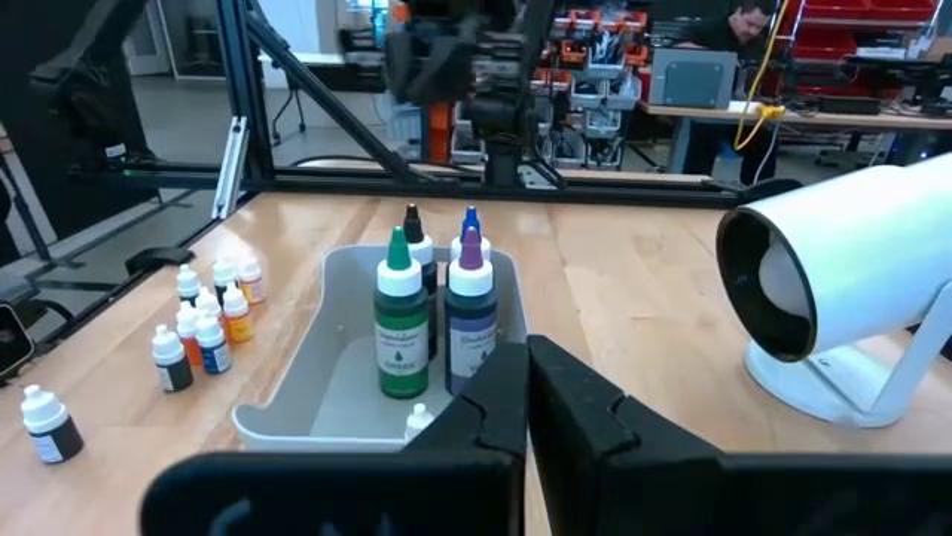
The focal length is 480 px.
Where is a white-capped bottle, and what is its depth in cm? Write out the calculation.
Pixel: (48, 422)
Edges: (29, 385), (66, 459)
Apparent size = √((66 − 29)² + (459 − 385)²) = 83 px
Actual size ≈ 4.8 cm
Depth = focal length × actual size ÷ apparent size = 480 × 4.8 ÷ 83 = 27.8 cm
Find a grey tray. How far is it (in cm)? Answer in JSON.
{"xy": [329, 411], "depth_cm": 31.9}
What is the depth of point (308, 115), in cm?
458.3
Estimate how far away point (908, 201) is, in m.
0.28
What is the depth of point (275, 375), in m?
0.35
